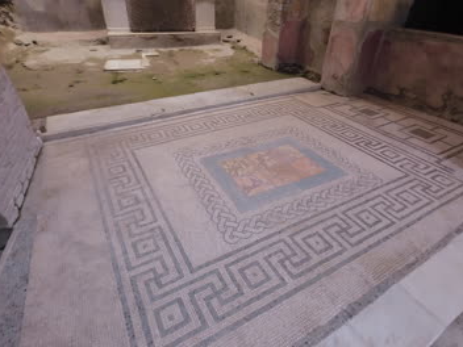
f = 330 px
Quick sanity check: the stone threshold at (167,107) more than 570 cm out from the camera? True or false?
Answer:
false
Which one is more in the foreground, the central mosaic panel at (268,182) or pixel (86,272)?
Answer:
pixel (86,272)
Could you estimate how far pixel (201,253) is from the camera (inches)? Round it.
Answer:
about 75 in
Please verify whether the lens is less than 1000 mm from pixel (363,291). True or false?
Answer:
false
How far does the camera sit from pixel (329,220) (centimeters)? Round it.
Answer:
about 210 cm
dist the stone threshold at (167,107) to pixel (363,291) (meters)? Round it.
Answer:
about 2.43 m
